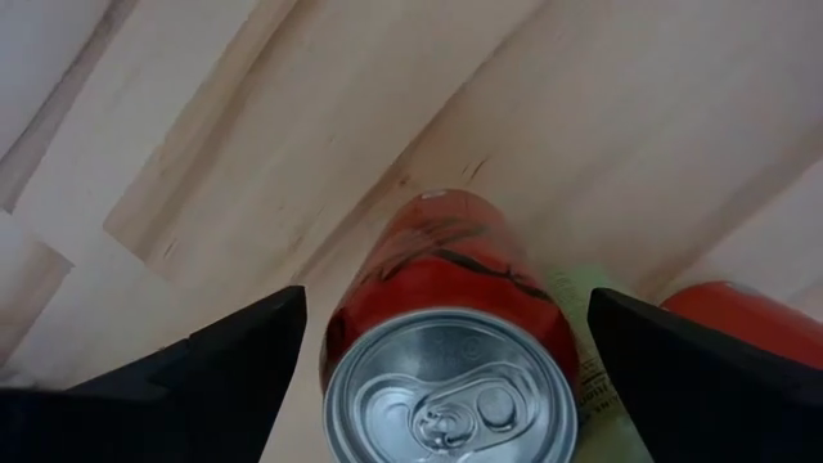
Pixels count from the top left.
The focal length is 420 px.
Prompt: Could you work out the full three-part move from my fingertips to the red cola can at <449, 373>?
Response: 0.3 centimeters left / 0.2 centimeters down / 2.4 centimeters back

